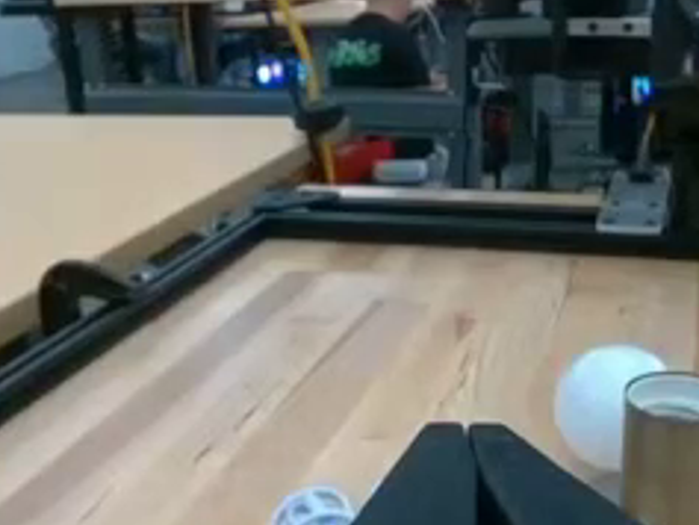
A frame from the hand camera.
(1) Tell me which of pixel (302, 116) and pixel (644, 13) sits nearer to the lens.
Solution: Pixel (644, 13)
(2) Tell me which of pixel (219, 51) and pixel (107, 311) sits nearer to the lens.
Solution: Pixel (107, 311)
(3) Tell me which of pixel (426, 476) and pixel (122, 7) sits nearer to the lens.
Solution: Pixel (426, 476)
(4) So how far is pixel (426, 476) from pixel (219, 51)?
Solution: Around 354.9cm
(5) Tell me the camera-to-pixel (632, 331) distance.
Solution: Around 60.6cm
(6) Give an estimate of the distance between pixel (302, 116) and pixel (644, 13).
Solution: Around 70.1cm
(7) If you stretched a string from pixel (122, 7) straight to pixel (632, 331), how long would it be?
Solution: Around 281.7cm
